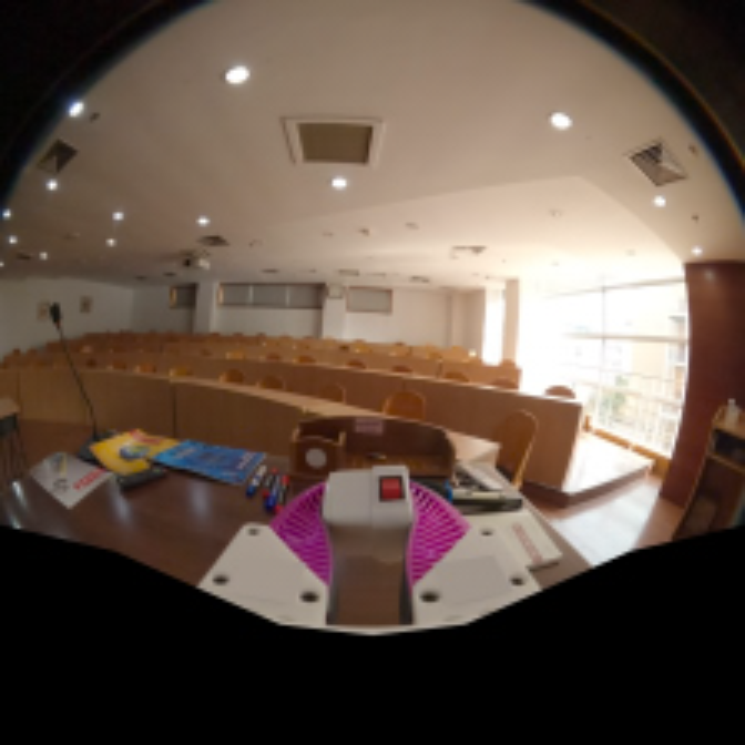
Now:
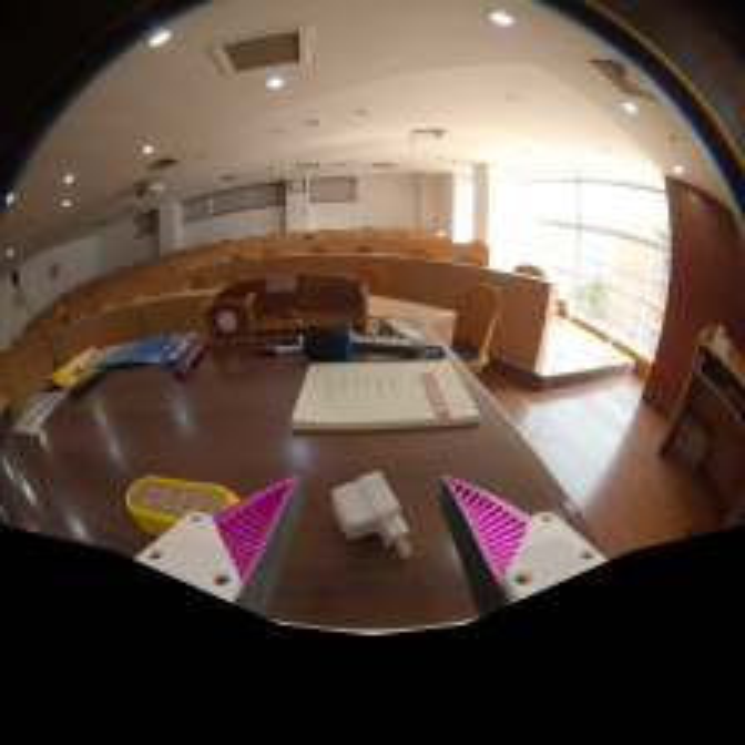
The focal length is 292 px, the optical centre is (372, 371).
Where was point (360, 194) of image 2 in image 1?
[395, 307]
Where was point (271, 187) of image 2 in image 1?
[309, 288]
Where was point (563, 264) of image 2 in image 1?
[588, 377]
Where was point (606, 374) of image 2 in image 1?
[627, 480]
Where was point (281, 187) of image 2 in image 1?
[319, 290]
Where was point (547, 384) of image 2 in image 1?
[572, 500]
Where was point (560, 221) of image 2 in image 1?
[585, 333]
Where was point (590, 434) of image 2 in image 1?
[611, 540]
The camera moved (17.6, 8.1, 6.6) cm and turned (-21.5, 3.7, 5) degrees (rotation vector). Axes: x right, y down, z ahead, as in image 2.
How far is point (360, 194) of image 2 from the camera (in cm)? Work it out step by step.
Same point in image 1: (395, 307)
Lens distortion: too large to triangulate
Depth by eye ≈ 614.6 cm
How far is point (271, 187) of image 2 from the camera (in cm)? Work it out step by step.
Same point in image 1: (309, 288)
Lens distortion: too large to triangulate
Depth by eye ≈ 579.7 cm
